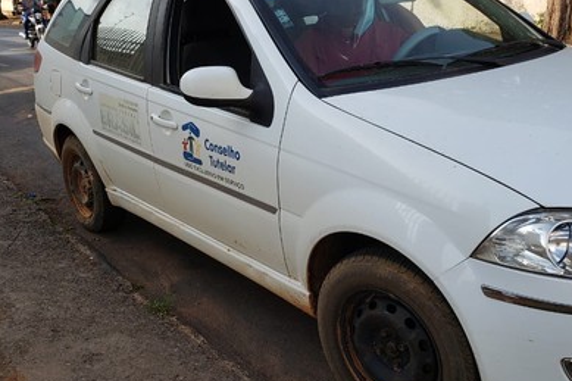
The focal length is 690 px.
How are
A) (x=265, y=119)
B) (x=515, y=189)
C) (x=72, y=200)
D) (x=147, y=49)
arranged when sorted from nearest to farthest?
(x=515, y=189)
(x=265, y=119)
(x=147, y=49)
(x=72, y=200)

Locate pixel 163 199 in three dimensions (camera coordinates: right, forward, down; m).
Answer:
(-0.64, 3.64, 0.05)

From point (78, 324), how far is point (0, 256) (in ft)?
3.83

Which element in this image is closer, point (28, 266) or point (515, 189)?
point (515, 189)

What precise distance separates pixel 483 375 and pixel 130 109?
2.34 m

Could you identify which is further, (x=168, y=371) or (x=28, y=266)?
(x=28, y=266)

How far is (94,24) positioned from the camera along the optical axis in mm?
4231

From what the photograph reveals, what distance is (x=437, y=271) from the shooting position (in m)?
2.17

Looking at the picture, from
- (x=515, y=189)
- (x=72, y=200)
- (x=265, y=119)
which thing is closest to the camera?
(x=515, y=189)

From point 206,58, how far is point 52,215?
219 centimetres

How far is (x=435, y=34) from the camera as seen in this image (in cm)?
328

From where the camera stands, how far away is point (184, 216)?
11.6ft

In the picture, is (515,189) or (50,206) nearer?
(515,189)

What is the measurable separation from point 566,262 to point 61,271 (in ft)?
9.84

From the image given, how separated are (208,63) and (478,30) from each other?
140 cm

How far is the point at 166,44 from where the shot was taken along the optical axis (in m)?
3.54

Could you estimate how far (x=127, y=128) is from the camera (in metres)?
3.78

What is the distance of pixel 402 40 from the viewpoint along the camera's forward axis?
3.19 meters

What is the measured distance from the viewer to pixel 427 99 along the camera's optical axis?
258 centimetres

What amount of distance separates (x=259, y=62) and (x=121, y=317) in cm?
152

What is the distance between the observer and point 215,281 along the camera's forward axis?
3.96 metres

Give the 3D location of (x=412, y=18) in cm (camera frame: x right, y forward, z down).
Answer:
(62, 339, -85)

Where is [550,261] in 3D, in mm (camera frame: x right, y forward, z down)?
(756, 2018, 200)
